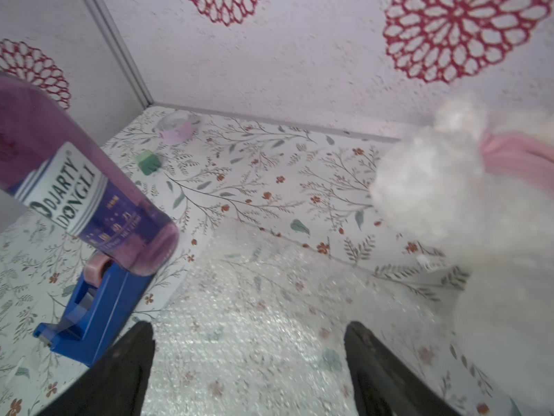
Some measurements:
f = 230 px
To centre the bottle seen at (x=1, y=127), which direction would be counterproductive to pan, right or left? right
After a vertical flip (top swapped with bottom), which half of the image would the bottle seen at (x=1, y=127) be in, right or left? left
